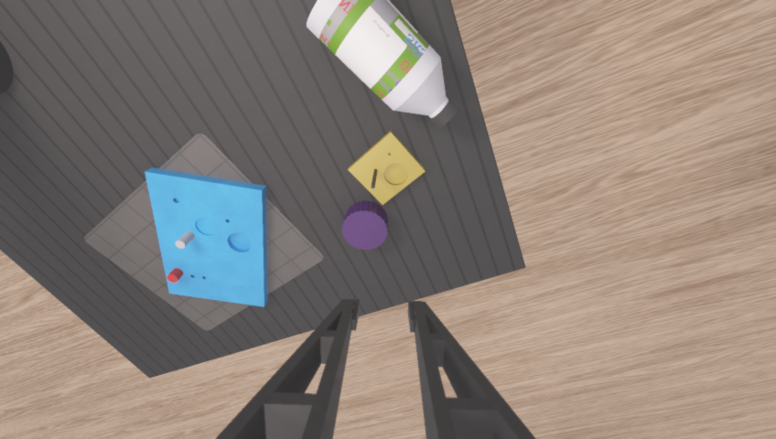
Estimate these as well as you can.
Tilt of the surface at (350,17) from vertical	88 deg
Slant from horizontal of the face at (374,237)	0 deg
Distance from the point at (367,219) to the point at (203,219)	0.23 metres
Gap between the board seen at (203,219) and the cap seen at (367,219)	0.11 metres
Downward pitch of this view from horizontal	61 deg
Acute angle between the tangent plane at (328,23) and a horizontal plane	25 deg
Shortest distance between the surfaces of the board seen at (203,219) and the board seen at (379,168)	0.11 metres
